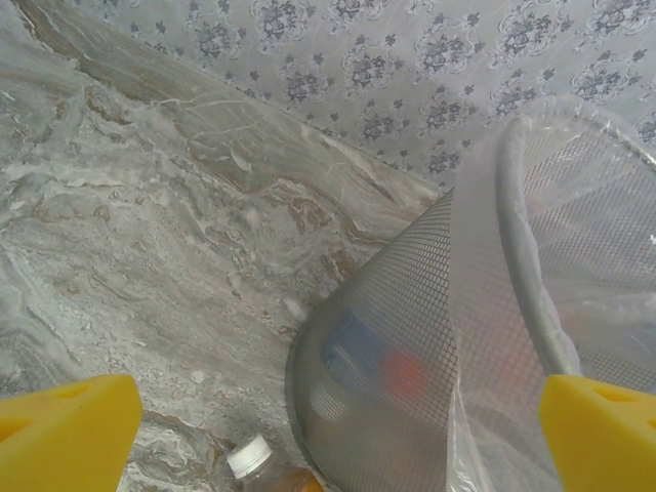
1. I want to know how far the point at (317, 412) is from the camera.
approximately 0.316 metres
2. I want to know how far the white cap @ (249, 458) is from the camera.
approximately 0.287 metres
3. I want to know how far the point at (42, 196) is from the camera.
approximately 0.337 metres
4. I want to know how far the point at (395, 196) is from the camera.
approximately 0.558 metres
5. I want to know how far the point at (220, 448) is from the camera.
approximately 0.322 metres
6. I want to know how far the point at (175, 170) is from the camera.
approximately 0.410 metres
